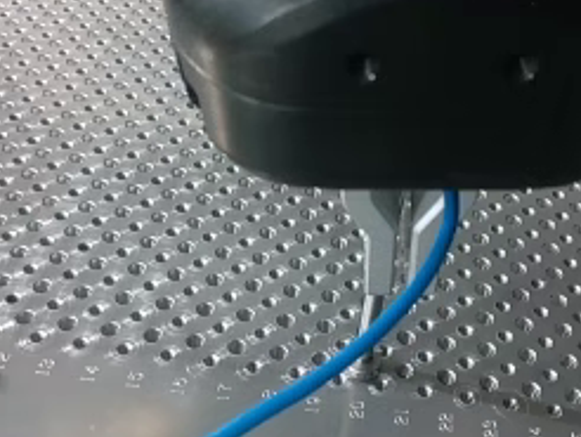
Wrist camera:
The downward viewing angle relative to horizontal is 43°.
